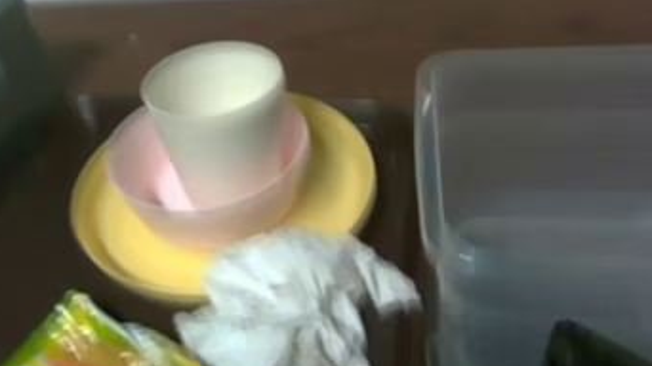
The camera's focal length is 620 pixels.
What's the range from the camera to the point at (14, 69)? Round it. Answer in a sentence. Answer: The point at (14, 69) sits 0.44 meters from the camera.
I need to know which is nearer the camera, the point at (433, 88) or the point at (294, 82). Answer in a sentence. Answer: The nearer to the camera, of the point at (433, 88) and the point at (294, 82), is the point at (433, 88).
Need to know how much deeper the point at (182, 182) is than the point at (466, 281). Round it. Answer in a sentence. Answer: The extra depth of the point at (182, 182) over the point at (466, 281) is 0.12 meters.
Quick sanity check: the point at (576, 2) more than 1 meter out from the camera? Answer: nope
